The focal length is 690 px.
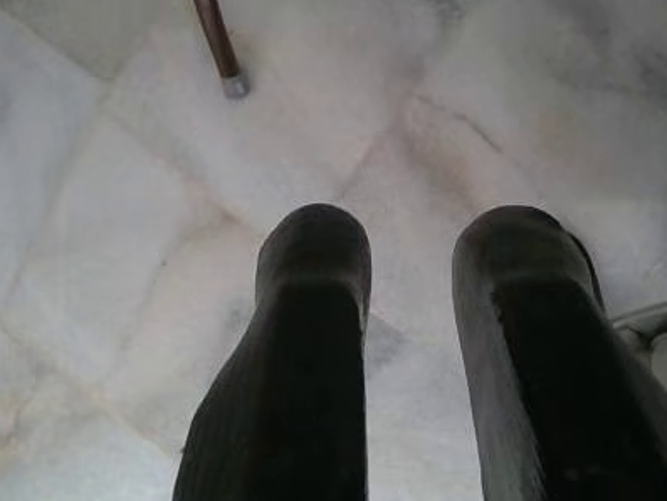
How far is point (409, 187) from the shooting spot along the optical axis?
639 mm

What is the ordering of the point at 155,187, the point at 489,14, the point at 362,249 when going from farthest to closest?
the point at 155,187
the point at 489,14
the point at 362,249

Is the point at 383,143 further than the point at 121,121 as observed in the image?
No

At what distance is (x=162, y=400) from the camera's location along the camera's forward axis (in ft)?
2.303

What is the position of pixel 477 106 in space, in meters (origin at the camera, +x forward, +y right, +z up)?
(0.622, 0.134, 0.134)

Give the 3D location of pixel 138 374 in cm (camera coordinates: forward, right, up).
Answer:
(70.6, -19.8, -12.5)

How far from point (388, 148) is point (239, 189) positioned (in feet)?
0.502

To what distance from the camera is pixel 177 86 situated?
68.1 centimetres

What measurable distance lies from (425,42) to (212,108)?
0.719ft

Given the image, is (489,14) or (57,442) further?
(57,442)

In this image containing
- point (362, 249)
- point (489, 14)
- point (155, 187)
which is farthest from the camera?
point (155, 187)

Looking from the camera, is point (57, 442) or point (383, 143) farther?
point (57, 442)

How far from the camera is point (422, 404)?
650 mm

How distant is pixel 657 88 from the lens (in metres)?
0.589

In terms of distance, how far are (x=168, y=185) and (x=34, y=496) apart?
1.180 ft

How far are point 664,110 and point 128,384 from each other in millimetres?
581

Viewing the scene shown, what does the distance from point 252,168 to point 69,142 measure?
20.2 cm

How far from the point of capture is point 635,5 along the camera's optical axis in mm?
589

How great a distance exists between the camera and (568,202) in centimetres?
61.0

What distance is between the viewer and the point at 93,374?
71.7 cm

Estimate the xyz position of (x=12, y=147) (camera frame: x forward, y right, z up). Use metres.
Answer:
(0.727, -0.340, 0.110)

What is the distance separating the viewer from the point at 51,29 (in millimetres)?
710

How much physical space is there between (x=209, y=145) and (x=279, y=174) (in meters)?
0.078
